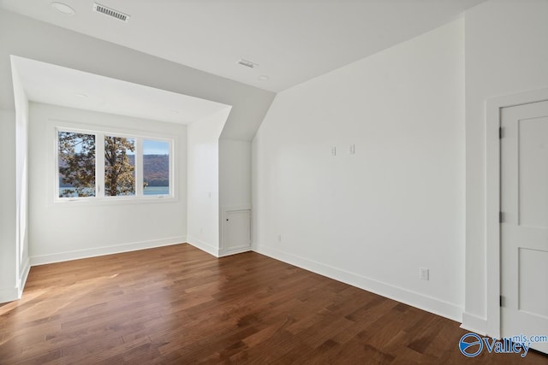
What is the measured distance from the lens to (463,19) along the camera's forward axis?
257 cm

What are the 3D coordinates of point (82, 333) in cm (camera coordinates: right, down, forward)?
(-173, 137, 245)

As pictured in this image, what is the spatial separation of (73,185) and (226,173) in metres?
2.69

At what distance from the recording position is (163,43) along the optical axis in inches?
116

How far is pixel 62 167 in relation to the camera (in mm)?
4715

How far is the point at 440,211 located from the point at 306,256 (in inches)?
81.6

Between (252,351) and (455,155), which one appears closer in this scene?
(252,351)

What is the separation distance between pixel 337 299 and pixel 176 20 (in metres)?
3.37

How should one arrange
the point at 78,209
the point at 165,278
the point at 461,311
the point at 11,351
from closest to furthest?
the point at 11,351, the point at 461,311, the point at 165,278, the point at 78,209

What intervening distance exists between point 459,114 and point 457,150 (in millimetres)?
355

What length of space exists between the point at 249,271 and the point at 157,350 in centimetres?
199

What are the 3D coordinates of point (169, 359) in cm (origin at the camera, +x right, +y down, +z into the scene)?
(-81, 137, 209)

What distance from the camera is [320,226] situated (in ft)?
13.2

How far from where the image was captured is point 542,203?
2141 mm

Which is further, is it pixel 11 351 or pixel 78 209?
pixel 78 209

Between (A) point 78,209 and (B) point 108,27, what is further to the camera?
(A) point 78,209

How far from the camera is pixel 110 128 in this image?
5.07 m

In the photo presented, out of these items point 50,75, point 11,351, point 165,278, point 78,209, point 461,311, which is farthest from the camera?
point 78,209

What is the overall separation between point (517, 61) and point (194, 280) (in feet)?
13.7

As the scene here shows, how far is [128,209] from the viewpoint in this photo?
17.3 feet

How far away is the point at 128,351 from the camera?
7.19 ft

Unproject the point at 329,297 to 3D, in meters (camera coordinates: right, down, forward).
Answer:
(0.65, 1.36, 3.19)

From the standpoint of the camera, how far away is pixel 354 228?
3557 millimetres
